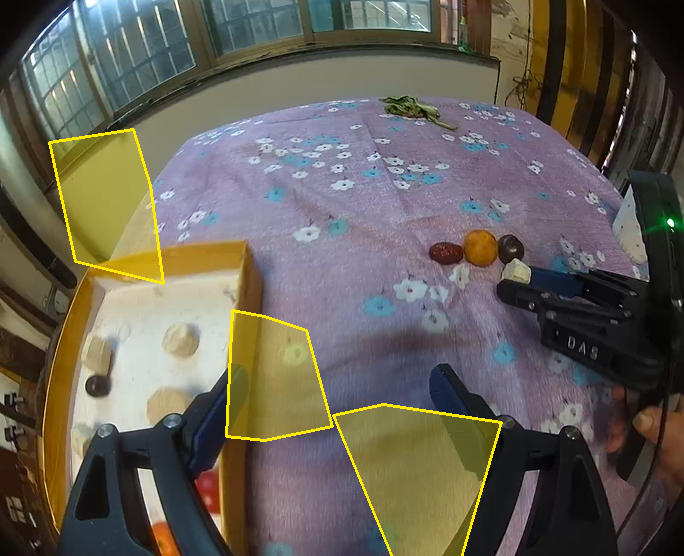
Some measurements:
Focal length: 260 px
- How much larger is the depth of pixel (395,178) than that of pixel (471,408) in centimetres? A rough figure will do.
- 20 cm.
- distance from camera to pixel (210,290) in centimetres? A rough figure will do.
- 22 cm.
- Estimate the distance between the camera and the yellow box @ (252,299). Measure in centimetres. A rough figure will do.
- 19 cm.
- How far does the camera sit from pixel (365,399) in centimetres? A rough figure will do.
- 16 cm.
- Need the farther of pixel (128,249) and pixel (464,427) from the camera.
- Pixel (128,249).
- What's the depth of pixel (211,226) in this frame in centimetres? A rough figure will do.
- 28 cm.
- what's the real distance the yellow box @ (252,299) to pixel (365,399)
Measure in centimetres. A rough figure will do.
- 11 cm.
